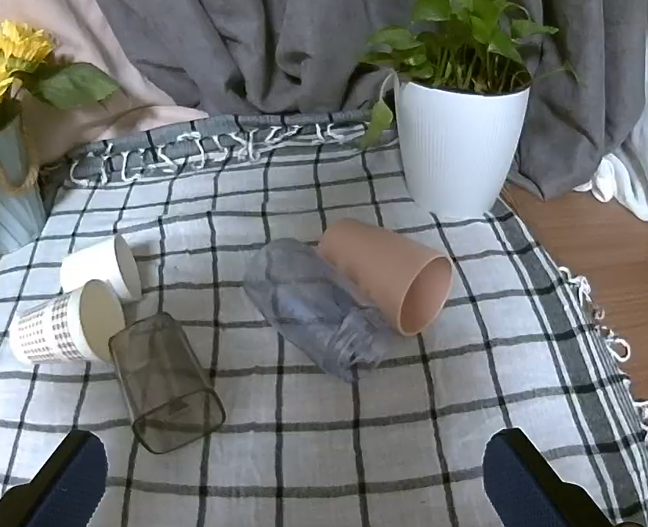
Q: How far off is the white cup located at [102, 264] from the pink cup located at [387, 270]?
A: 9.9 inches
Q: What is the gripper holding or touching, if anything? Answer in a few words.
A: It isn't holding anything.
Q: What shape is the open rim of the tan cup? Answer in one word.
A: Round
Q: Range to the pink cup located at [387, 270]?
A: 14.6 inches
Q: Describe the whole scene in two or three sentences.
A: Several cups lie on their sides on a pale checked cloth with a fringed edge. Behind them are a leafy plant in a white pot, yellow flowers in a blue-grey container, and draped grey and beige fabric. Two dark gripper fingers show at the bottom, and a bit of wooden surface is visible on the right.
